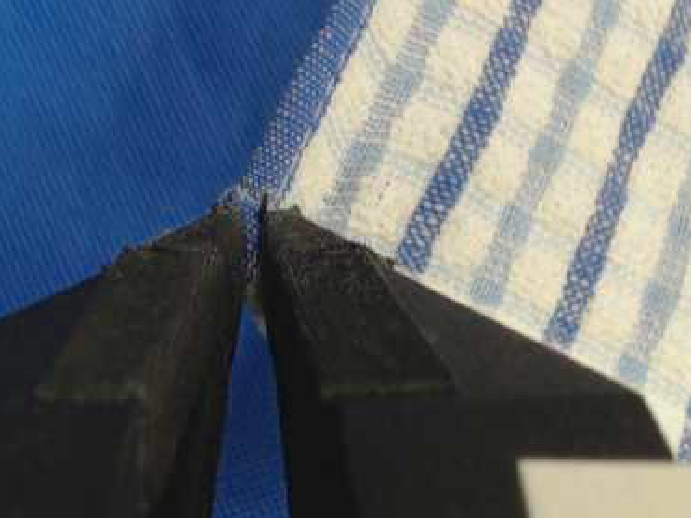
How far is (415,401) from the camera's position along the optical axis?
9.1 centimetres

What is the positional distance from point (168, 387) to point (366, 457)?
0.021m

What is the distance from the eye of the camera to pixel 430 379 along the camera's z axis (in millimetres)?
96

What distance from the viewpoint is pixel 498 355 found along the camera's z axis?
10.2cm

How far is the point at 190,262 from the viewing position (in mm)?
126

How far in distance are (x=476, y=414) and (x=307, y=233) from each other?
0.213 ft

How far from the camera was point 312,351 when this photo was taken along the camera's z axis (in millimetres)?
102

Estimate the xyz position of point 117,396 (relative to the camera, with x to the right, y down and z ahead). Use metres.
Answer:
(-0.017, 0.010, 0.088)

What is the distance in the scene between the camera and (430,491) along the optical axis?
7.9 centimetres

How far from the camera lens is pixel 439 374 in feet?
0.318

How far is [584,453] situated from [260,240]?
8.2 cm

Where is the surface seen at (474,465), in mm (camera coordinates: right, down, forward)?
(9, 14, 81)

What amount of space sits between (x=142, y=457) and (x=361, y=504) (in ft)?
0.060

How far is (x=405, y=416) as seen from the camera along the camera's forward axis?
0.292 feet

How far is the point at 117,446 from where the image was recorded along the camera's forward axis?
8.3 cm

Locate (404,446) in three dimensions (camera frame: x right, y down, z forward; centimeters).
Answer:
(0.4, 1.3, 8.5)
